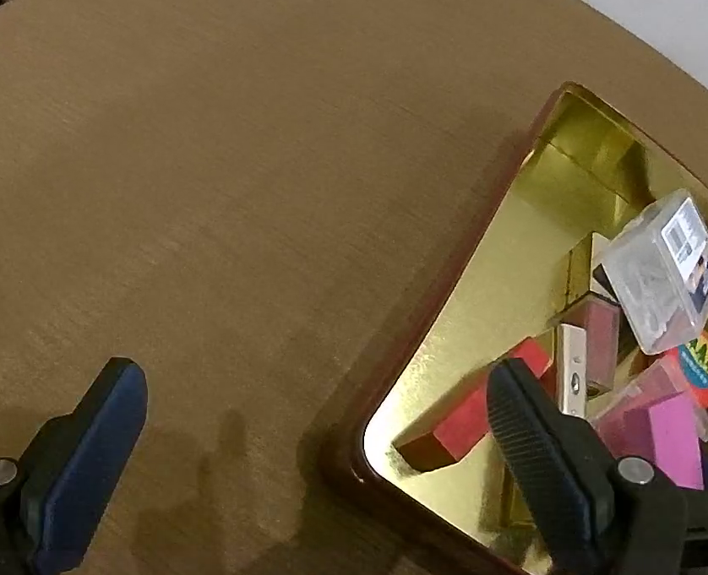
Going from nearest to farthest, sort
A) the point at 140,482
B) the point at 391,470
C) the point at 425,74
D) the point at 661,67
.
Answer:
the point at 140,482, the point at 391,470, the point at 425,74, the point at 661,67

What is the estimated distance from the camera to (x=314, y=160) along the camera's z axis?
254 millimetres

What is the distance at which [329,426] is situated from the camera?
7.70 inches

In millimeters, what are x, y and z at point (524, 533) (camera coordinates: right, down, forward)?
(72, 104, 193)

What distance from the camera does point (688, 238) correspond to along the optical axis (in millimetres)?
228

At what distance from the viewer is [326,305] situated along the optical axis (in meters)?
0.219

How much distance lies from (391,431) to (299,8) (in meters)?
0.274

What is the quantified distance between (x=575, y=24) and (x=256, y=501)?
457 millimetres

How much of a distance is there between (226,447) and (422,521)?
2.96 inches

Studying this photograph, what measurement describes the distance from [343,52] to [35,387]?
25.5 centimetres

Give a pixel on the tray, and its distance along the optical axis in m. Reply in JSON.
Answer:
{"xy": [574, 160], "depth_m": 0.290}

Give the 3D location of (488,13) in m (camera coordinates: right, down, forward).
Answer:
(0.112, -0.216, 0.368)

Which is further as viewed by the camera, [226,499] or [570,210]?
[570,210]

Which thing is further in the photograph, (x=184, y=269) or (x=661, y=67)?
(x=661, y=67)

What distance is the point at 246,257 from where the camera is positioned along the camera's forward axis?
22.1 cm

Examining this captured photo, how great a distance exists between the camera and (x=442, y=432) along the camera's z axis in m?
0.175

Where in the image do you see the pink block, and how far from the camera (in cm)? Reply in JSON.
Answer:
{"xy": [675, 442], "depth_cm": 16.7}

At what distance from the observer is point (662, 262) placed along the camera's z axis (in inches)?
8.43

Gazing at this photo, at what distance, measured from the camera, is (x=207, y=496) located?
0.172m
